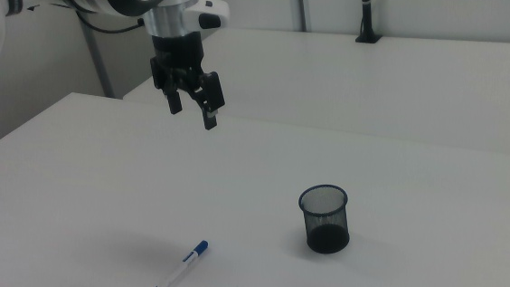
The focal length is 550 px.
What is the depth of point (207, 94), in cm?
86.9
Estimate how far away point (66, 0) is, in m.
0.76
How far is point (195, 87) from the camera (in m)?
0.90
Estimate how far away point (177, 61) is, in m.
0.85
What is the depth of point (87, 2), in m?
0.73
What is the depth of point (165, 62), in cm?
86.1
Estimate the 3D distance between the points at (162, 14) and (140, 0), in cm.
8.3
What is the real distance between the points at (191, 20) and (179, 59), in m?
0.07
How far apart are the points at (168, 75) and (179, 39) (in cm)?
8.1
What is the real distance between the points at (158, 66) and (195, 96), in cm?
10.1
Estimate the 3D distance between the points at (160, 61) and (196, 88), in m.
0.07
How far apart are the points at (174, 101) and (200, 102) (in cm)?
9.4
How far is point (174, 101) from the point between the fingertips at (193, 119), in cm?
4.9
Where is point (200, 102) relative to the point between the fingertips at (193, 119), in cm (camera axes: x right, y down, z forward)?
2.1, -2.3, -6.3
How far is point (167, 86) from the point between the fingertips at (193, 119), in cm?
7.2
